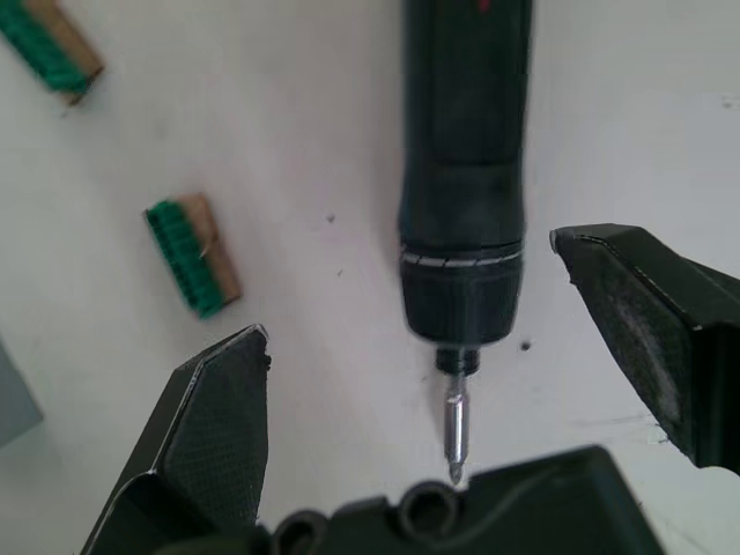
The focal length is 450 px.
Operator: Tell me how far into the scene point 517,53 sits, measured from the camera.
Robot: 11.8 centimetres, roughly.
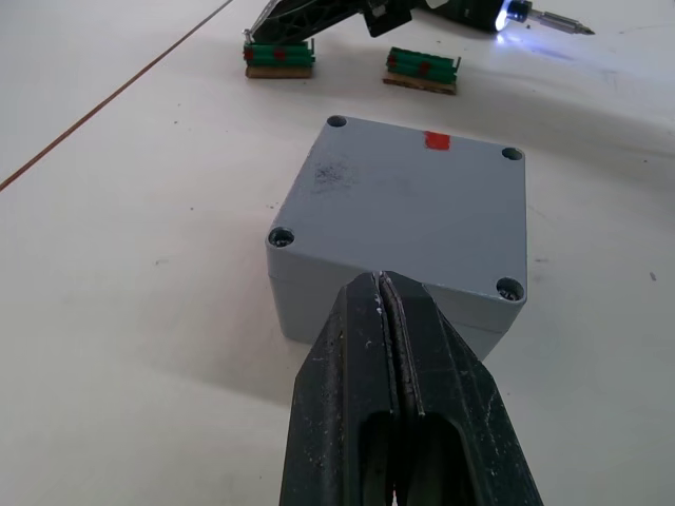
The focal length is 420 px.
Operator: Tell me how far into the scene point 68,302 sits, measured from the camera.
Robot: 17.0 centimetres, roughly.
